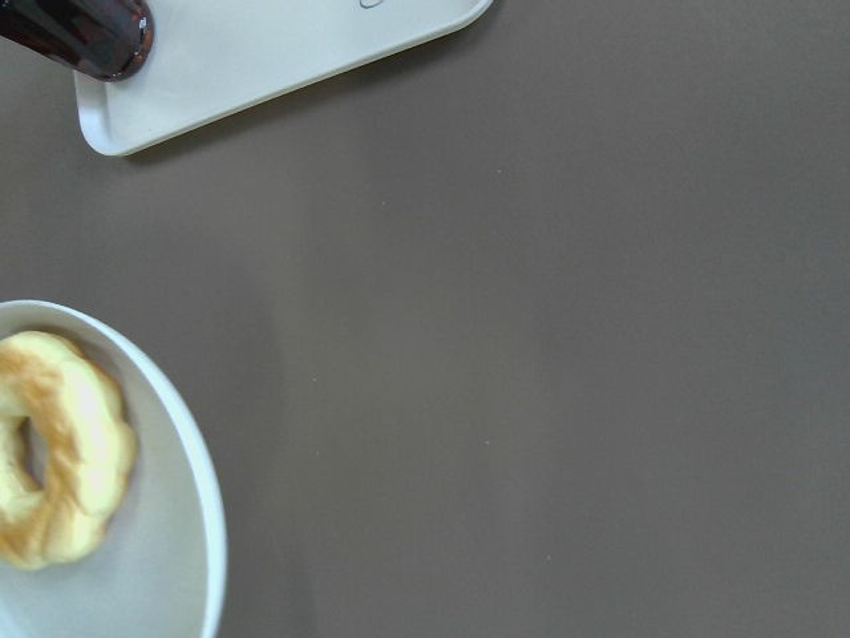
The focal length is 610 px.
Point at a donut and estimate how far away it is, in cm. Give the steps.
Location: (55, 517)
Edge pixels: (68, 340), (68, 561)
Size in the image = 561 − 340 = 221 px
Physical size ≈ 7.9 cm
Depth = focal length × physical size ÷ size in the image = 610 × 7.9 ÷ 221 = 21.8 cm
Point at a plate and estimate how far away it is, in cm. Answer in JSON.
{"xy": [152, 581], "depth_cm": 22.1}
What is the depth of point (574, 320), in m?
0.307
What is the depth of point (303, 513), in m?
0.362
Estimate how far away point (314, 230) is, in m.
0.365
